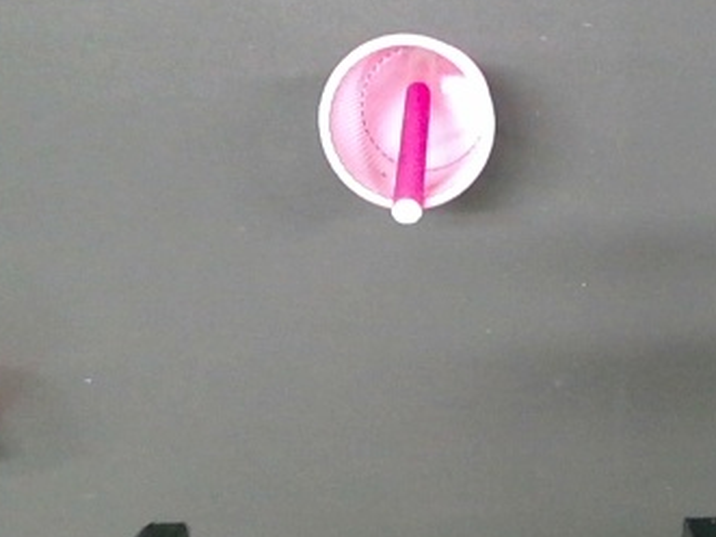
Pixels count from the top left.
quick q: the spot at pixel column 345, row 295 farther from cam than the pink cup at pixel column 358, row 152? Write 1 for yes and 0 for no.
1
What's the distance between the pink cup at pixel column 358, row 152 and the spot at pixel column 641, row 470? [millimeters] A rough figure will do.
Roughly 297 mm.
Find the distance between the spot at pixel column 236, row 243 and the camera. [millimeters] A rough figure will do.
Roughly 571 mm.
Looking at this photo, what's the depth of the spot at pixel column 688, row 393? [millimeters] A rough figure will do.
Roughly 544 mm.
